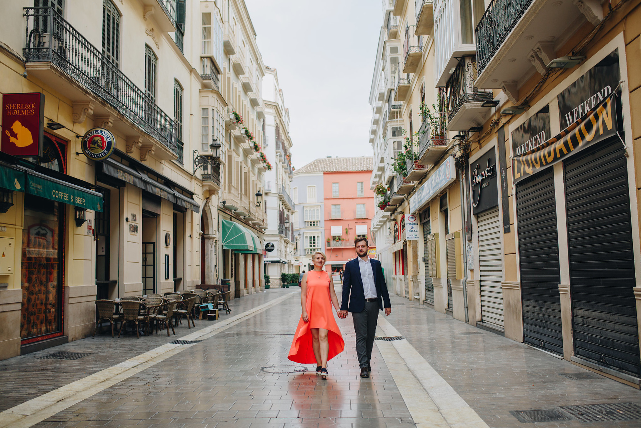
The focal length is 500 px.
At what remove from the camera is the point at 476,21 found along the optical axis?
11.5 metres

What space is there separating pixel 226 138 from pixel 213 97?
193 inches

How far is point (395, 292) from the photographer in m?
31.0

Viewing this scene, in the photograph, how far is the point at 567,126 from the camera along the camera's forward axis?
7.24 metres

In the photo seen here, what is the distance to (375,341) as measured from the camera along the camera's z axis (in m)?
10.00

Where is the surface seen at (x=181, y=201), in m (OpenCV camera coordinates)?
(-4.59, -0.42, 16.39)

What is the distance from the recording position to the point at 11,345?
27.1 feet

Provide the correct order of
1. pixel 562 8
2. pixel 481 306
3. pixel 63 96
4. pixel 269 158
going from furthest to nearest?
pixel 269 158 > pixel 481 306 > pixel 63 96 > pixel 562 8

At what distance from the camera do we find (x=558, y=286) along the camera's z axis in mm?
7643

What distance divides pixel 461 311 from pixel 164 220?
9.67 metres

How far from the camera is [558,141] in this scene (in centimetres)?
735

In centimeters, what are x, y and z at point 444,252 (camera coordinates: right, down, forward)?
(411, 129, 1647)

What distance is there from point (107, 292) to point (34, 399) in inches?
293

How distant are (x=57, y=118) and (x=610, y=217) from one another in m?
9.89

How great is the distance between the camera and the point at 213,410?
5090mm

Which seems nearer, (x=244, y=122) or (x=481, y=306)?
(x=481, y=306)

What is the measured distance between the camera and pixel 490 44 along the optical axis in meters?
9.08

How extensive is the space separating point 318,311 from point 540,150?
14.7 feet

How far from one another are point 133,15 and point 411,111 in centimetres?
1186

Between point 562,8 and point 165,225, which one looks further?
point 165,225

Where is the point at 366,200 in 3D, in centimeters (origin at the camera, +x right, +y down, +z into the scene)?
(670, -200, 7194)

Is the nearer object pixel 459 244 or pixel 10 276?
pixel 10 276

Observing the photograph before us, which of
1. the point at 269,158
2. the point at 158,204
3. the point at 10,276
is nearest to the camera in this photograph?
the point at 10,276
